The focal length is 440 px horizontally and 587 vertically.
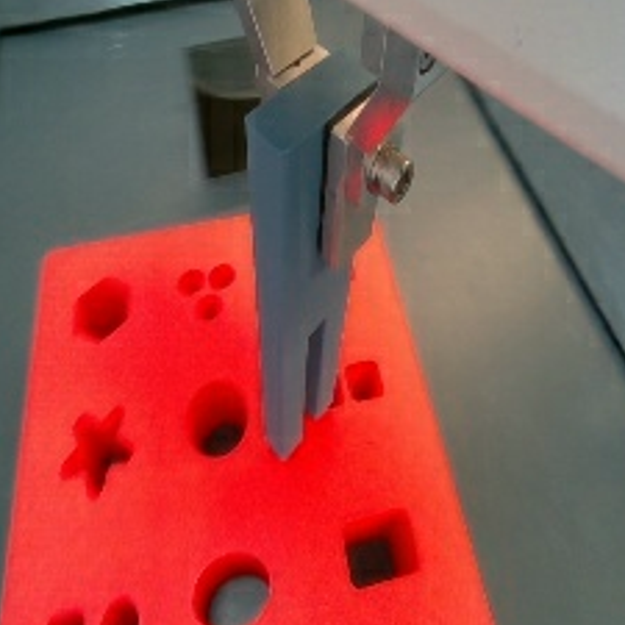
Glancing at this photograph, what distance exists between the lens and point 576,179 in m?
0.377

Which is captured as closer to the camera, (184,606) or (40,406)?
(184,606)

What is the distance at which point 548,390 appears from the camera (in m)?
0.320

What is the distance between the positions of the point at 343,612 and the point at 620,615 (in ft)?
0.571

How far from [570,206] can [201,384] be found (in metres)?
0.325

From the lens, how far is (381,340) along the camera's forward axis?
0.892 feet

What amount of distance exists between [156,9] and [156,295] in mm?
359

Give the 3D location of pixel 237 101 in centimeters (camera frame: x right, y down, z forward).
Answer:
(-6.1, -12.9, 35.1)

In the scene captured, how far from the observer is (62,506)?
218 millimetres

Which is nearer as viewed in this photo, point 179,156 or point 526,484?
point 526,484

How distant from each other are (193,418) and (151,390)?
0.088ft

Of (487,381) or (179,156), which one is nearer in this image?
(487,381)

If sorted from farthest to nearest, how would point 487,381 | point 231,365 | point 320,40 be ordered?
point 320,40, point 487,381, point 231,365

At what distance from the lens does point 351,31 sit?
50.2 cm

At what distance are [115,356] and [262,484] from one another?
4.22 inches

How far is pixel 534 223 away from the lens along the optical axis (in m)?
0.388

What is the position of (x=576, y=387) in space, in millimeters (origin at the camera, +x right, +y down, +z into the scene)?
(190, 41, 322)

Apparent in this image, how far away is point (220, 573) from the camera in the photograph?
227 millimetres

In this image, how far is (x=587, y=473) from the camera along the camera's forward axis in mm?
295

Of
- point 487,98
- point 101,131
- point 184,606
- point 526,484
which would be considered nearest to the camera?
point 184,606

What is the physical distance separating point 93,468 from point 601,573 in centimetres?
30.4

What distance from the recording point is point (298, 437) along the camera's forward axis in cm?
21.9

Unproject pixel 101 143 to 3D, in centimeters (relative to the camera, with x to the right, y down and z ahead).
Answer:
(-20.2, -12.2, 40.4)
